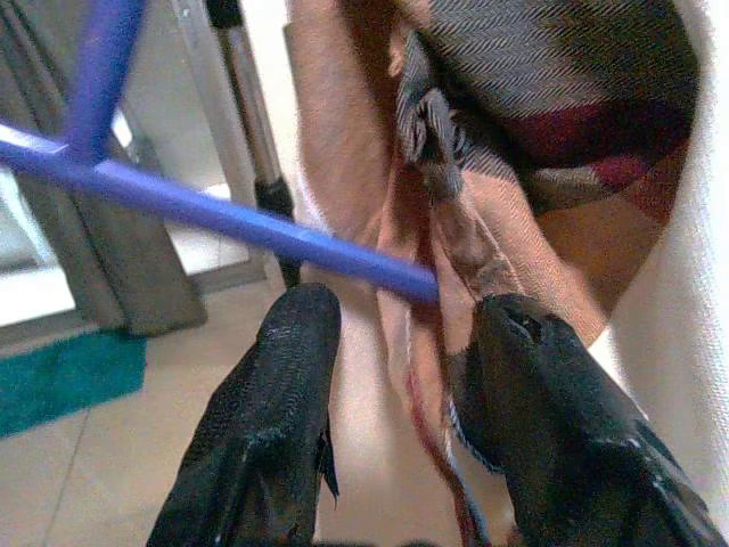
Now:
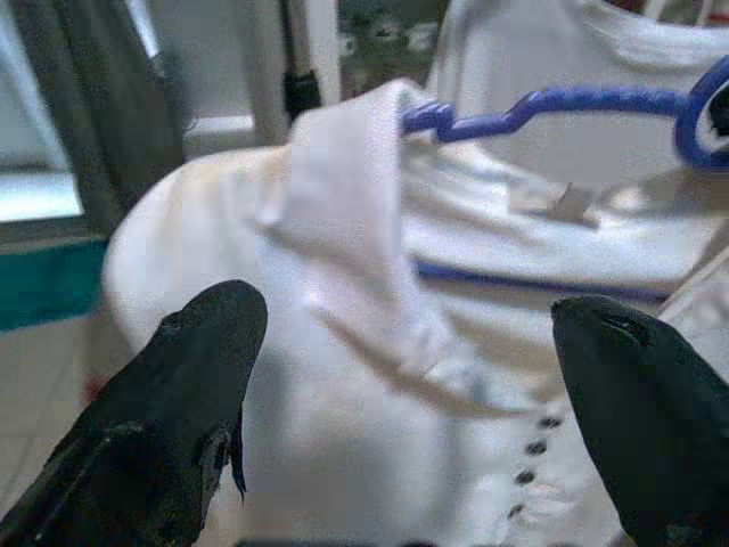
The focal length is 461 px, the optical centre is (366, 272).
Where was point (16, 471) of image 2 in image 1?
out of view
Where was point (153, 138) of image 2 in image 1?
[137, 228]
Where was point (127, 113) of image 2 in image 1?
[109, 208]
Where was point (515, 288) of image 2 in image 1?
hidden
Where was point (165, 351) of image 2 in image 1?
on the gripper
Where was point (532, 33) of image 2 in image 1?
hidden
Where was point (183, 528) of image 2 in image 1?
on the gripper
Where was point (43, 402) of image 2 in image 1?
[53, 508]
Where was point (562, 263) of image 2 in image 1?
hidden
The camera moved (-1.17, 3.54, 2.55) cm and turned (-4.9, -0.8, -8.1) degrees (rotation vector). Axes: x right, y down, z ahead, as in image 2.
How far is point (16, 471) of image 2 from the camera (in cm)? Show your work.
Same point in image 1: out of view, so can't triangulate
Estimated depth ≈ 84.9 cm
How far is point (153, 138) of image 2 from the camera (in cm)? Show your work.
Same point in image 1: (137, 228)
Lens distortion: small
Corrected for the turn = (137, 228) rotated by (4.9, 0.8, 8.1) degrees = (153, 157)
Parallax in y = 157 − 138 = 19 px
Pixels from centre = 157 − 272 = -115 px
Depth = (focal length × move down − pixels from centre × move ahead) ÷ parallax = (461 × 3.54 − (-115) × 2.55) ÷ 19 = (1631.94 − (-293.25)) ÷ 19 = 1925.19 ÷ 19 = 101.3 cm
